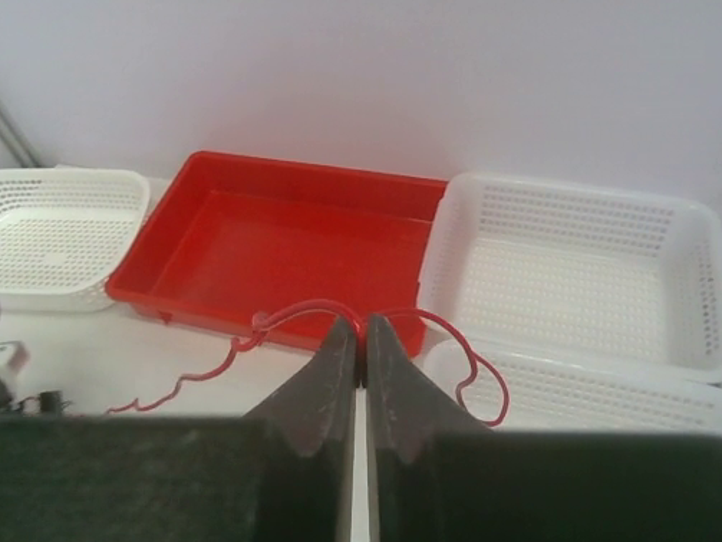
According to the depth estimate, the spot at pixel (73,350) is 78.8 centimetres from the camera.
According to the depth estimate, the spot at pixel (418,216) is 87.2 centimetres from the camera.
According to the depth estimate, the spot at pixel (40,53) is 84.6 centimetres from the camera.
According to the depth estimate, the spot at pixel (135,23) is 75.6 centimetres from the camera.
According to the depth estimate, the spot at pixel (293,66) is 74.6 centimetres from the camera.
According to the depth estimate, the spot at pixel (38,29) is 80.8 centimetres from the camera.
